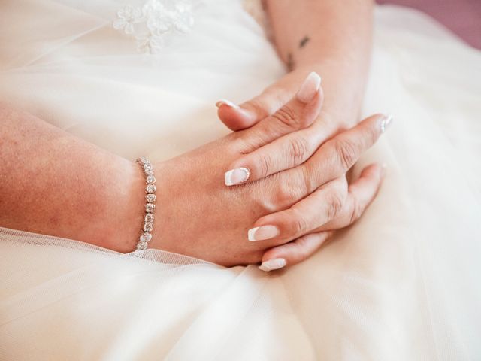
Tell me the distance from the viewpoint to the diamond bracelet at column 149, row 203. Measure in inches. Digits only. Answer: 16.8
